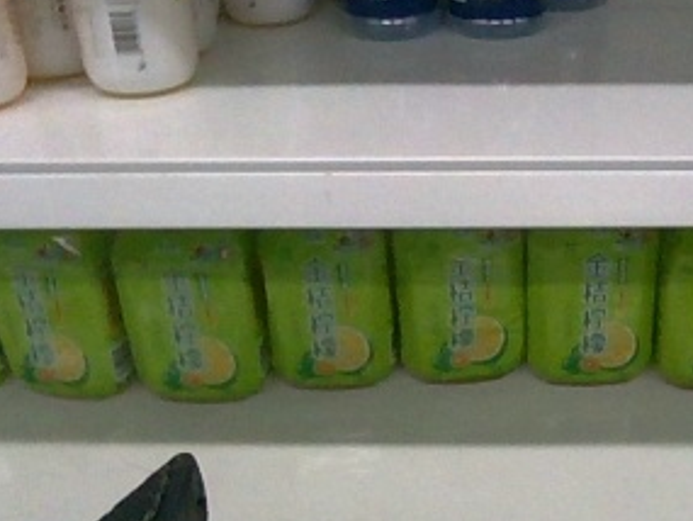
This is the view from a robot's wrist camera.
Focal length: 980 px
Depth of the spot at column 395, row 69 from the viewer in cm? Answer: About 62.2 cm
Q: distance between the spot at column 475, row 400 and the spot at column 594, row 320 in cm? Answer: About 11.0 cm
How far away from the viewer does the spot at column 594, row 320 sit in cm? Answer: About 69.7 cm
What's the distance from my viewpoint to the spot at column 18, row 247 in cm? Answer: About 71.2 cm
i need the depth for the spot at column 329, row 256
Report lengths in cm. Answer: About 68.9 cm
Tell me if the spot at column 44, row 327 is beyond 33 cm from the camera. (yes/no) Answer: Yes
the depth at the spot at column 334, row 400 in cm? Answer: About 74.8 cm
